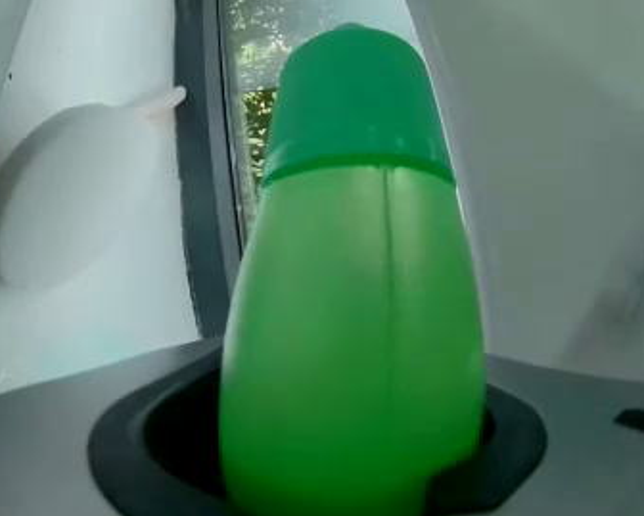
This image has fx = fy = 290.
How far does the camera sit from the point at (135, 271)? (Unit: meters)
0.273 meters.
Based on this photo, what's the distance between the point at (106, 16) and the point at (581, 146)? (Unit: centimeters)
54.5 centimeters.
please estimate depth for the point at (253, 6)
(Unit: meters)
0.565 meters.
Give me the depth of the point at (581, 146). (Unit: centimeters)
24.7 centimeters.
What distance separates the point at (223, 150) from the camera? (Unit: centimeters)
41.0 centimeters.
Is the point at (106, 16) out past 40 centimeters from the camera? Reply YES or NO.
NO.
